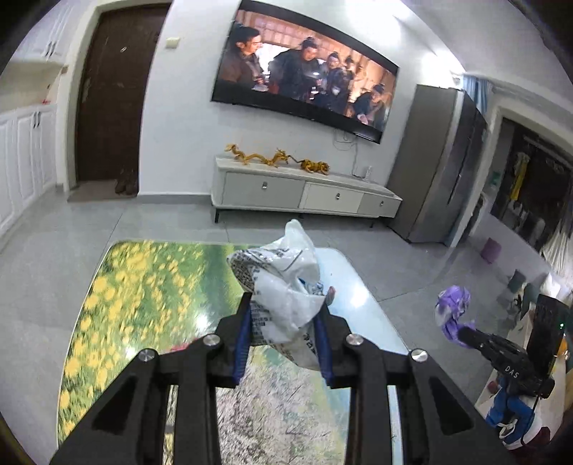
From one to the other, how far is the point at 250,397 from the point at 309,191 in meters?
1.531

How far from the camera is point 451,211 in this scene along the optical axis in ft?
6.635

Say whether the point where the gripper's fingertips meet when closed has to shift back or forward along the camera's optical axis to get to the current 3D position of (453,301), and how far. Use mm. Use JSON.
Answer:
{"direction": "forward", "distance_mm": 64}

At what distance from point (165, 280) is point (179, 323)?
99 millimetres

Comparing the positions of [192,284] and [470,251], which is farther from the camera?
[470,251]

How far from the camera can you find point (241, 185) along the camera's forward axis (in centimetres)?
140.7

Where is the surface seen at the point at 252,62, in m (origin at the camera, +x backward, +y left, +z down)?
(-1.114, 0.209, -1.209)

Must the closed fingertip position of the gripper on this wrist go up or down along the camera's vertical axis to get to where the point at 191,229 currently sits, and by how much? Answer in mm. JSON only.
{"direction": "up", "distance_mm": 113}

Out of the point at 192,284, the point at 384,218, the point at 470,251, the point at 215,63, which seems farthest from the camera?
the point at 470,251

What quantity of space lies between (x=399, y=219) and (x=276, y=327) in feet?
7.785

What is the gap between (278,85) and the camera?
127.5 centimetres

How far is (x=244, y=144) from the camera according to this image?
152.7 cm

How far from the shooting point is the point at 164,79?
103.3cm

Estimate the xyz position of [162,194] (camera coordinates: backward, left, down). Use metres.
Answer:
(-1.506, 0.945, -0.361)

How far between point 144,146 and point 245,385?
1652 millimetres

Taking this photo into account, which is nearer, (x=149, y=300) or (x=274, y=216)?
(x=149, y=300)

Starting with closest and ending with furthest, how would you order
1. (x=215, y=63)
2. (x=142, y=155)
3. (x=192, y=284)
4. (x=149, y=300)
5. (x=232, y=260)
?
1. (x=232, y=260)
2. (x=149, y=300)
3. (x=192, y=284)
4. (x=215, y=63)
5. (x=142, y=155)

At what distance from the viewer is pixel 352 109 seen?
61.22 inches

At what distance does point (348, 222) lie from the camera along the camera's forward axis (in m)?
2.079

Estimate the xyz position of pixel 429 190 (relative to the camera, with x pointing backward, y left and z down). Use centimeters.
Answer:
(-175.0, -141.7, -49.0)

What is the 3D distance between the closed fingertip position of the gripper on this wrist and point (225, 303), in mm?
256

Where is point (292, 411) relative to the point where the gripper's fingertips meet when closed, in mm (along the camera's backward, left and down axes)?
(-89, -12, 185)

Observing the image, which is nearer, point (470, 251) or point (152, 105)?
point (152, 105)

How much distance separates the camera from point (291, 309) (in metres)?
0.094

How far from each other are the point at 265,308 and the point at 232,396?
0.708ft

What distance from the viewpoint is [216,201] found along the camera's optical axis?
4.672 feet

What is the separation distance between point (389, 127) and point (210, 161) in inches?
69.27
